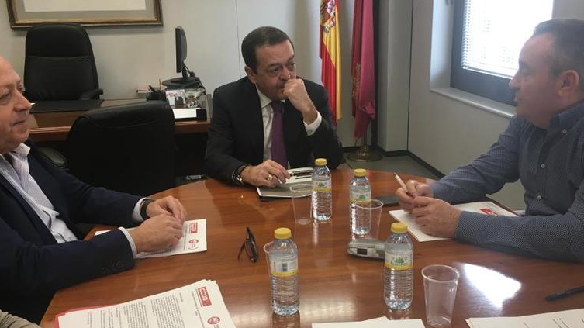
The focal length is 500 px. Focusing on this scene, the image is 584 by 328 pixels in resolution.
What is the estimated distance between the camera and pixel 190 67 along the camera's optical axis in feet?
14.7

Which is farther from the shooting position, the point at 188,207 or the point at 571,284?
the point at 188,207

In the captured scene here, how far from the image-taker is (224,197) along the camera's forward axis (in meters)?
1.78

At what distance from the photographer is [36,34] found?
3.95m

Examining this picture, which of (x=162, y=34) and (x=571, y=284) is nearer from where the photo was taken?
(x=571, y=284)

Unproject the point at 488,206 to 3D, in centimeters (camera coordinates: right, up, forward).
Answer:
(64, -14, 160)

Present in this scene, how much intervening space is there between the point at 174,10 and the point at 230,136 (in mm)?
2507

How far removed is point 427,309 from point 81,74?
12.3ft

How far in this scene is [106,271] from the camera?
1241 mm

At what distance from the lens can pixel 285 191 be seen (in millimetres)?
1771

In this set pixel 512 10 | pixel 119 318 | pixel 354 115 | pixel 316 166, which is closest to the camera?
pixel 119 318

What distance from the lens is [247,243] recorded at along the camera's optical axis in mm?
1359

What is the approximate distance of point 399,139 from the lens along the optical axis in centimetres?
465

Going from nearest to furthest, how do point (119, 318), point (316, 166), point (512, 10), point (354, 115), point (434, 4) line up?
1. point (119, 318)
2. point (316, 166)
3. point (512, 10)
4. point (434, 4)
5. point (354, 115)

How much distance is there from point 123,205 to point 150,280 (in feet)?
1.49

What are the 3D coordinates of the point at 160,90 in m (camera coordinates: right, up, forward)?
(-0.99, 0.55, 3.78)

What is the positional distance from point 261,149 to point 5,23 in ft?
10.2

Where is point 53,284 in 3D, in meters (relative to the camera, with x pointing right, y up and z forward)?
(-0.56, -0.28, 1.18)

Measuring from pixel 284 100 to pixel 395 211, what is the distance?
2.83 ft

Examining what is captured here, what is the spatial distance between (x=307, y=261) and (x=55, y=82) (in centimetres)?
347

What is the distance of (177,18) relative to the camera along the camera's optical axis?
4.34 m

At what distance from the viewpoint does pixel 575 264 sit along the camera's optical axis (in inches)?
48.3

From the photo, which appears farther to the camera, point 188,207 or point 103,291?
point 188,207
